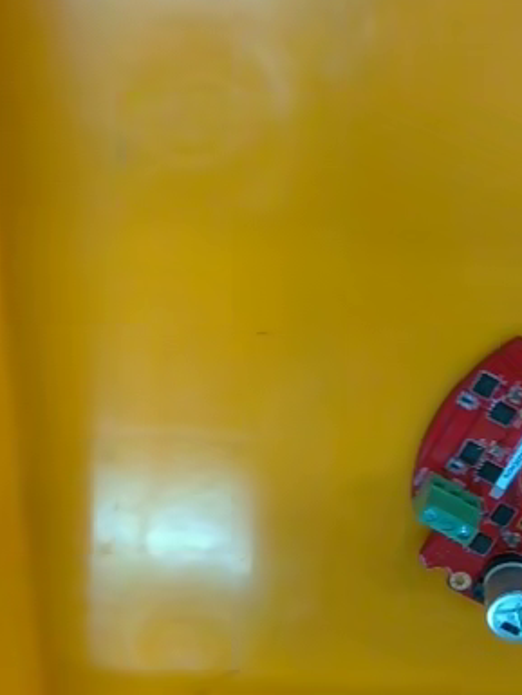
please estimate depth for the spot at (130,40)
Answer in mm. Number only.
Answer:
161
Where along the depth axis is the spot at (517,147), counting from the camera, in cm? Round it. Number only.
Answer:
16
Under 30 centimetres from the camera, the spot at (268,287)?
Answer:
yes
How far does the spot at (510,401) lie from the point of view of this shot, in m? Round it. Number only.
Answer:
0.18
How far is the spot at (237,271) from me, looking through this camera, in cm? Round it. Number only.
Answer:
18
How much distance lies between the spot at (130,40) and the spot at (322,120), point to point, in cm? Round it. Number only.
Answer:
4
